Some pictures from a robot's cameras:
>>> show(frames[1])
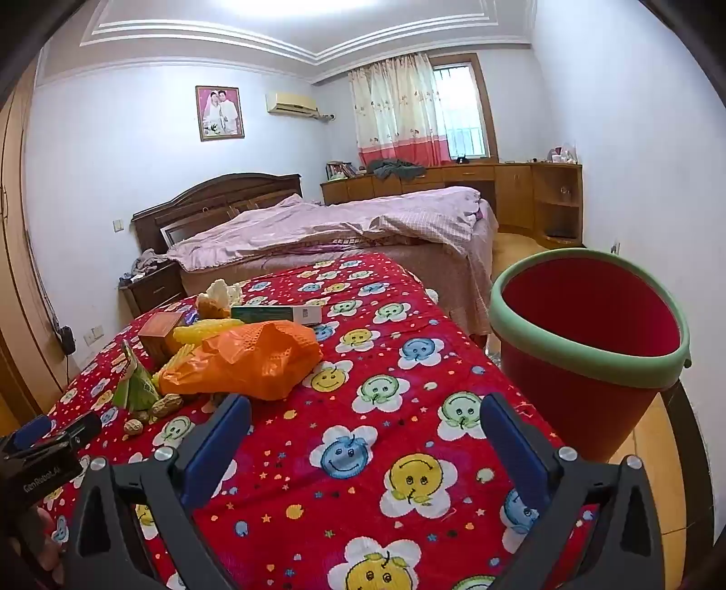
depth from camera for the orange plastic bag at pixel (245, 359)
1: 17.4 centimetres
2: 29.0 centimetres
1: 17.4 centimetres
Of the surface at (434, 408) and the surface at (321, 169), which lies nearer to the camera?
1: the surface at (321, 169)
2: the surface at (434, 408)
2: the surface at (434, 408)
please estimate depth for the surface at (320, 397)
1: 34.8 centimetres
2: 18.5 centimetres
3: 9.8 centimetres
2: 18.5 centimetres
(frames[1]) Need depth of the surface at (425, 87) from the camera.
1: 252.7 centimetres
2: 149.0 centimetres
1: 252.7 centimetres
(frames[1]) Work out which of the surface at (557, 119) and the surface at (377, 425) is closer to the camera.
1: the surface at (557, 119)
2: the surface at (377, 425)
2: the surface at (377, 425)
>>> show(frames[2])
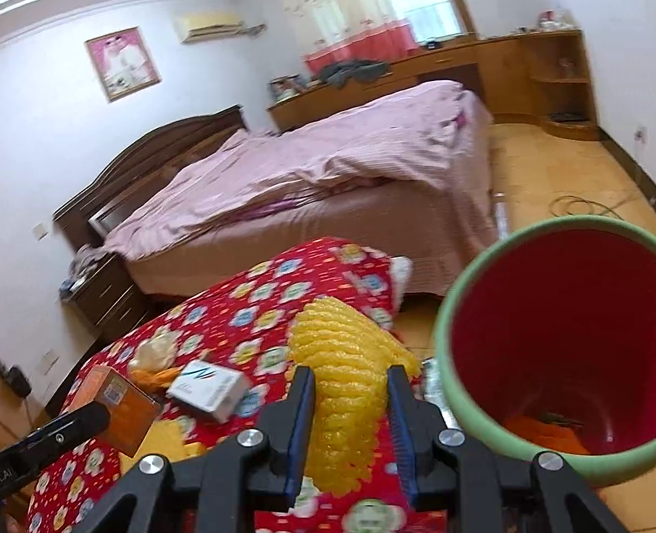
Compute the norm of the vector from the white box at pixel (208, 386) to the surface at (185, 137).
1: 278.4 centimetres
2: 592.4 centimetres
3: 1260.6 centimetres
1: 278.4 centimetres
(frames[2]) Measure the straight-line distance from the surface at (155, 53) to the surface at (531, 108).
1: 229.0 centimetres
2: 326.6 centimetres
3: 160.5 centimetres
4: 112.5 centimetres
2: 326.6 centimetres
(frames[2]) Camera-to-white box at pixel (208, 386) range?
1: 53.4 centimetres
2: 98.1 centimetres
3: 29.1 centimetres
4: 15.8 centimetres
3: 29.1 centimetres
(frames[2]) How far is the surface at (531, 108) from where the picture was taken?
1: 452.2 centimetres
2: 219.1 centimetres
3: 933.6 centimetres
2: 219.1 centimetres
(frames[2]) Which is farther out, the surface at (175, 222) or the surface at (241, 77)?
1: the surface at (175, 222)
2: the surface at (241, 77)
2: the surface at (241, 77)
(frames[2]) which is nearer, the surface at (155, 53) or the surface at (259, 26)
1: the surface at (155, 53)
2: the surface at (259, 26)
1: the surface at (155, 53)
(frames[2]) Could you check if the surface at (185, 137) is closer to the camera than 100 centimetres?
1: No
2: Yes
1: No
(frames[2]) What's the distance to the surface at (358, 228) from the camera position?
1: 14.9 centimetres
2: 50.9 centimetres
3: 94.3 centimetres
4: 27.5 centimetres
3: 94.3 centimetres
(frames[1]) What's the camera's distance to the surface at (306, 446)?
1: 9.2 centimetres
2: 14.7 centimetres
2: 14.7 centimetres
